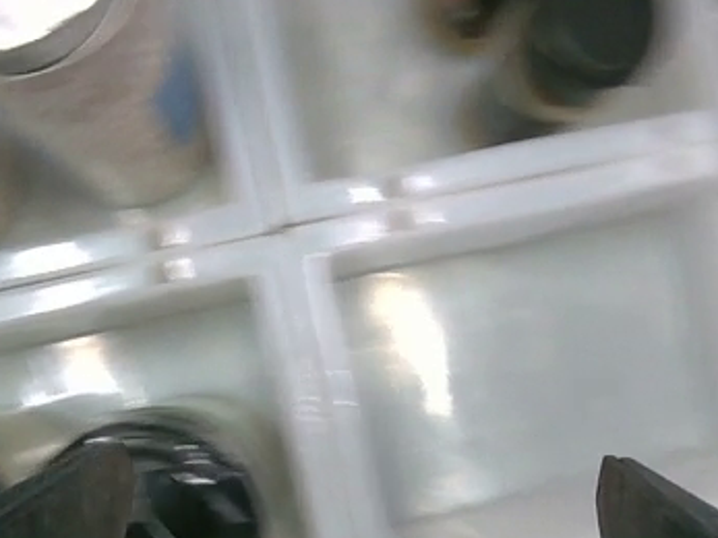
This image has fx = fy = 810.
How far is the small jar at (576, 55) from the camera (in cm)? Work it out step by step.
Physical size ≈ 3.0 cm
Edges: (526, 26), (623, 83)
Size in the image = √((623 − 526)² + (83 − 26)²) = 113 px
Distance = focal length × physical size ÷ size in the image = 810 × 3.0 ÷ 113 = 21.5 cm
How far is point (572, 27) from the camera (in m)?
0.216
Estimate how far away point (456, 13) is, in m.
0.288
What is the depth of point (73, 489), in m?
0.122
